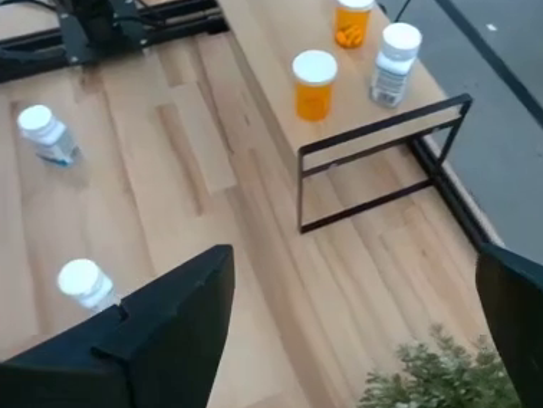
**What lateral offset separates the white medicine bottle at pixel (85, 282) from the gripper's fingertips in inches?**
9.8 inches left

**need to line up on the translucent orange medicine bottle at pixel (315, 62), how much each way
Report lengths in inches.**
0.5 inches left; 0.1 inches up

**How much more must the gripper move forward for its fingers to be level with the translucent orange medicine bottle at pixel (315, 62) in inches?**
15.5 inches

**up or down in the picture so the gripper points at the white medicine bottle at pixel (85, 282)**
Down

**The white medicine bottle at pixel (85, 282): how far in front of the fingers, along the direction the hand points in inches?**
12.3 inches

